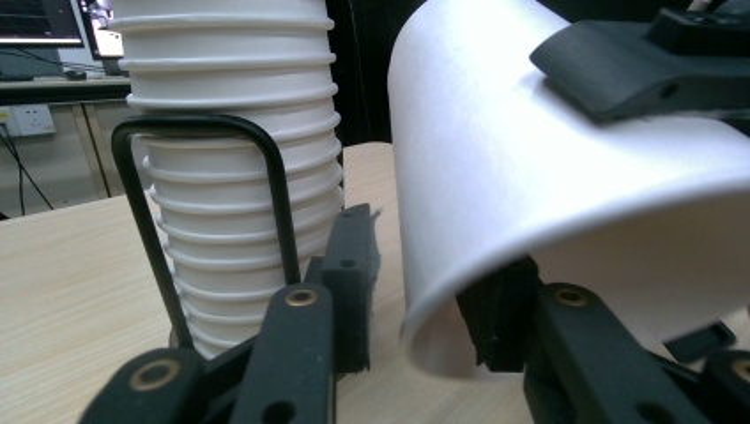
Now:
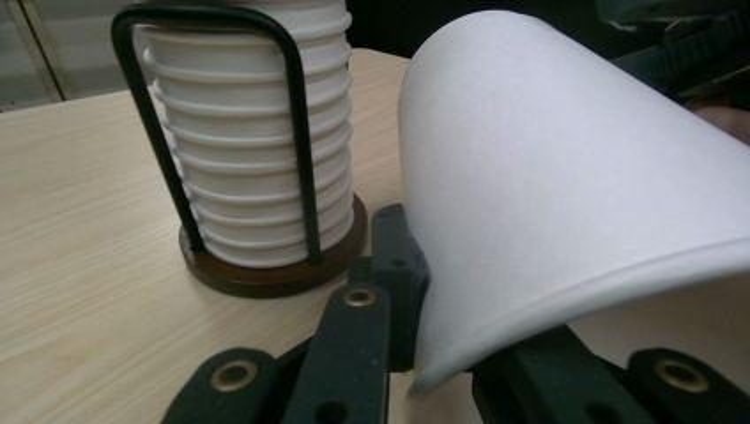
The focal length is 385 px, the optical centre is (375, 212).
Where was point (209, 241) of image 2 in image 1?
[197, 339]
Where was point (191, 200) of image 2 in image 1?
[181, 297]
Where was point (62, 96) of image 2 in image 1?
[109, 193]
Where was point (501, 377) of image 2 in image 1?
on the gripper
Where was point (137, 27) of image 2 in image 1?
[135, 136]
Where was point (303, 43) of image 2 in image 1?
[287, 143]
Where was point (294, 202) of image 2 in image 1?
hidden
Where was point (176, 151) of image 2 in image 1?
[167, 248]
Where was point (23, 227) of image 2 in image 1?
[25, 324]
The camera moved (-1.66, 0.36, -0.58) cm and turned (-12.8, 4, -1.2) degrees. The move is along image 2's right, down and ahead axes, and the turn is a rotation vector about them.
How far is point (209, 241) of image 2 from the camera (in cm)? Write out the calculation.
Same point in image 1: (197, 339)
Lens distortion: small
Without the rotation = (197, 339) rotated by (12.8, -4, 1.2) degrees = (171, 248)
Disparity in x = 171 − 209 = -38 px
Pixels from centre = 171 − 375 = -204 px
Depth = (focal length × move right − pixels from centre × move ahead) ÷ disparity = (385 × (-1.66) − (-204) × (-0.58)) ÷ (-38) = (-639.1 − 118.32) ÷ (-38) = -757.42 ÷ (-38) = 19.9 cm
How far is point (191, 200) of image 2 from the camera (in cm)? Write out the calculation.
Same point in image 1: (181, 297)
Lens distortion: small
Without the rotation = (181, 297) rotated by (12.8, -4, 1.2) degrees = (150, 207)
Disparity in x = 150 − 191 = -41 px
Pixels from centre = 150 − 375 = -225 px
Depth = (focal length × move right − pixels from centre × move ahead) ÷ disparity = (385 × (-1.66) − (-225) × (-0.58)) ÷ (-41) = (-639.1 − 130.5) ÷ (-41) = -769.6 ÷ (-41) = 18.8 cm
